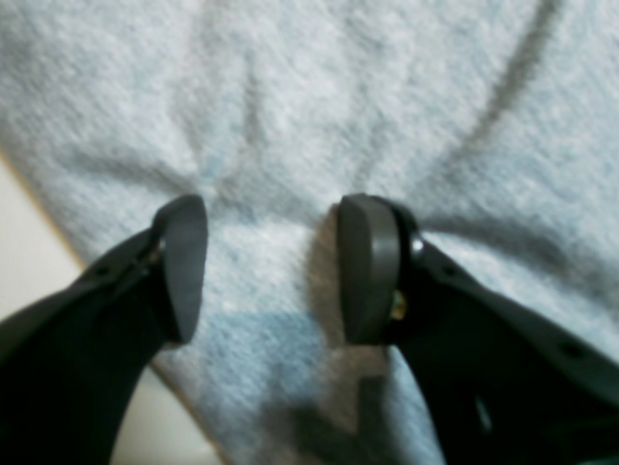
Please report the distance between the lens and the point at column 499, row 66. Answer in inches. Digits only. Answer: 5.2
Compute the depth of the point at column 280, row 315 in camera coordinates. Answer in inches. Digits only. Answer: 4.8
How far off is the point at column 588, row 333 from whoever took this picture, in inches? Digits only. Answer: 5.1
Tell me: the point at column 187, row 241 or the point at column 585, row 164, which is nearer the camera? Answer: point at column 187, row 241
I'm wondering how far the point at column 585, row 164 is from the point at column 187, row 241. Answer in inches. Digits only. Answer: 5.4
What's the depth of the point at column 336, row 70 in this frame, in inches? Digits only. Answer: 5.1
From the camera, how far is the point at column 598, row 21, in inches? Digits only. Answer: 5.2
